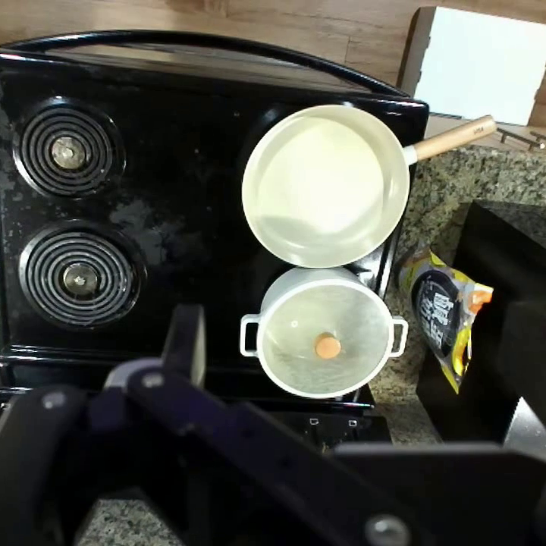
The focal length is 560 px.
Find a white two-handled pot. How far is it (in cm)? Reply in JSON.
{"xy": [325, 332], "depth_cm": 100.4}
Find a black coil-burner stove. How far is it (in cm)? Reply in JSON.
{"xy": [119, 133], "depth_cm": 94.9}
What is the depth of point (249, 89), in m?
0.93
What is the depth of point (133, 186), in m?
0.99
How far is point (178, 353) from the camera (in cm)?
12.9
